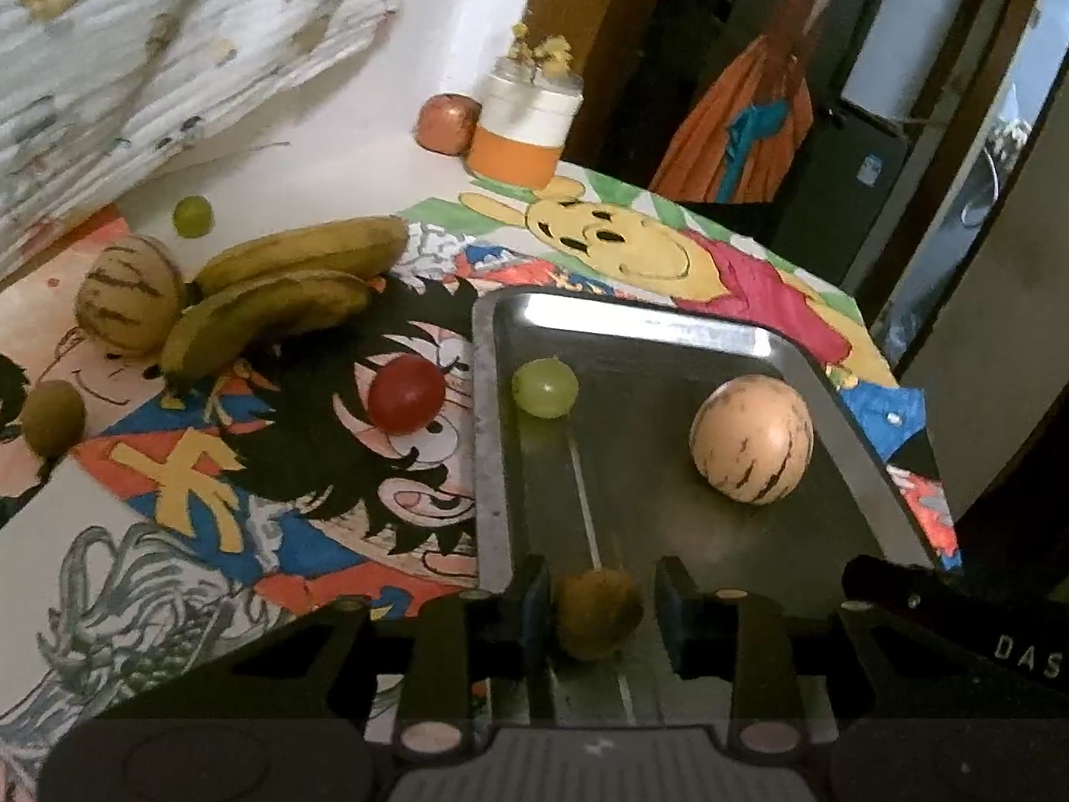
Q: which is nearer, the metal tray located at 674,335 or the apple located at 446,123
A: the metal tray
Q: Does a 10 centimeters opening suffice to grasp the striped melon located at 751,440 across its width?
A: yep
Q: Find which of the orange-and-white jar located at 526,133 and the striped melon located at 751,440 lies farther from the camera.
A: the orange-and-white jar
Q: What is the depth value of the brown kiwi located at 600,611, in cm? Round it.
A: ~15 centimeters
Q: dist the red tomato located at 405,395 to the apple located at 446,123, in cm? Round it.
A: ~38 centimeters
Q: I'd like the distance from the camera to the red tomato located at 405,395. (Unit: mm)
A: ~203 millimeters
